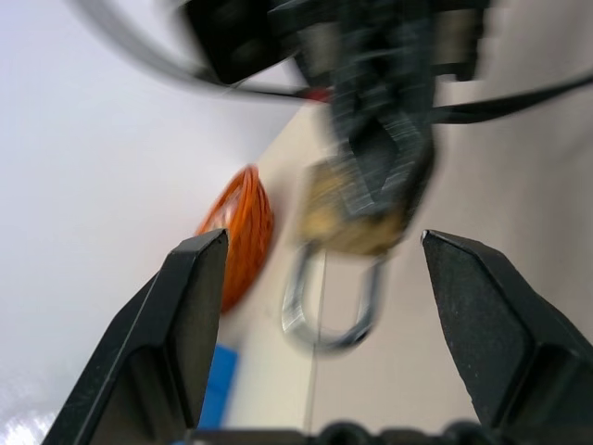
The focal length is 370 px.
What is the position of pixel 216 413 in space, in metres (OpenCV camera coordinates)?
(-0.086, 0.204, 0.389)

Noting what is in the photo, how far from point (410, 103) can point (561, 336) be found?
0.061 metres

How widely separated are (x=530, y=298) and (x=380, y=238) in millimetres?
39

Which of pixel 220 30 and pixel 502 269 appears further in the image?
pixel 220 30

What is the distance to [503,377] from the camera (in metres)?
0.068

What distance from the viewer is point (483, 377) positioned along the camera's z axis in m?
0.074

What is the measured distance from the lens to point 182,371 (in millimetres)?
65

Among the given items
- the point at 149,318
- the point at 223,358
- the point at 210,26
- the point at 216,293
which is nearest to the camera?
the point at 149,318

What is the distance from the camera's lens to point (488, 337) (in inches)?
2.83

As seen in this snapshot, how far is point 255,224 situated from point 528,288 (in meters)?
0.421

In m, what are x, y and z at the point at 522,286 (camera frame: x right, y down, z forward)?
(0.044, 0.012, 0.070)

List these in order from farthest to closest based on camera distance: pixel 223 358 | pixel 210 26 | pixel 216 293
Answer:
pixel 223 358
pixel 210 26
pixel 216 293

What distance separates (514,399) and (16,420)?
0.591m

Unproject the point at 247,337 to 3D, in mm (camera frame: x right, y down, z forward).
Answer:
(-57, 135, 432)

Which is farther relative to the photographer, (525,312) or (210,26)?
(210,26)

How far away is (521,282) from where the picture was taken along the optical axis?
2.81 inches

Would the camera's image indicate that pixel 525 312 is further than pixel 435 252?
No

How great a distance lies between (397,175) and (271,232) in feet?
1.383

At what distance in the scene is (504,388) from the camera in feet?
0.221

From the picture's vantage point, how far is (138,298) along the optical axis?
0.070 metres

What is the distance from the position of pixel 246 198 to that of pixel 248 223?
0.108 ft

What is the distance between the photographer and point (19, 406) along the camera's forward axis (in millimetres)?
463

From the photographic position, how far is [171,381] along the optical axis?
0.064 meters
